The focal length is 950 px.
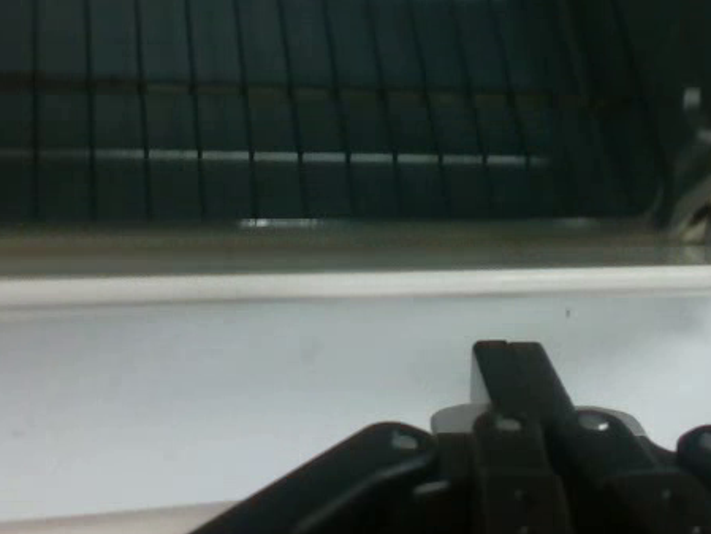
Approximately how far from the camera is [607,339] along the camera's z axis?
51.2 centimetres

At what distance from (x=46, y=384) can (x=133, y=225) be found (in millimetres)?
80

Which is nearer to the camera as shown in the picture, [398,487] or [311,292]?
[398,487]

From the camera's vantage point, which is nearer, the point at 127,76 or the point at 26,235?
the point at 26,235

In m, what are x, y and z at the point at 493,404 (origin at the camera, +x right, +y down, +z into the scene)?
(0.021, 0.021, 0.148)

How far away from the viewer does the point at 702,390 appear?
514mm

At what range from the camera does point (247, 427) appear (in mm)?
445

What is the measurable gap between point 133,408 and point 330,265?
109mm

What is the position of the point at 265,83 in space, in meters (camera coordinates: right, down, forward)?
(-0.048, -0.098, 0.504)

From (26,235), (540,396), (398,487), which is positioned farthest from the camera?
(26,235)

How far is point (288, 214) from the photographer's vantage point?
0.48 metres

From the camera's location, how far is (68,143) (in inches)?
18.22

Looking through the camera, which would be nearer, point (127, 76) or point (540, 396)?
point (540, 396)

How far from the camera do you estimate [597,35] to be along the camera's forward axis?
54.4cm

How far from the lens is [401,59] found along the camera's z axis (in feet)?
1.74

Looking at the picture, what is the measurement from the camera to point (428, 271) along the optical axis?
448 millimetres

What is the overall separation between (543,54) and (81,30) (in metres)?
0.26

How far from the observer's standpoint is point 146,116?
0.48 meters

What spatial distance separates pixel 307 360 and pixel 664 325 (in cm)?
20.0

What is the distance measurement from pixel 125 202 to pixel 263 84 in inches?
3.96

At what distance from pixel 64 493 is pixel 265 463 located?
0.285 feet

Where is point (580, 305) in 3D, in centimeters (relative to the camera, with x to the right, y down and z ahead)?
(12.1, 2.0, 51.7)

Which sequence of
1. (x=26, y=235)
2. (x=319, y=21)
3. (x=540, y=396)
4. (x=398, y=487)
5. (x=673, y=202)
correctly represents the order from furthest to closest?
(x=319, y=21) > (x=673, y=202) > (x=26, y=235) > (x=540, y=396) > (x=398, y=487)
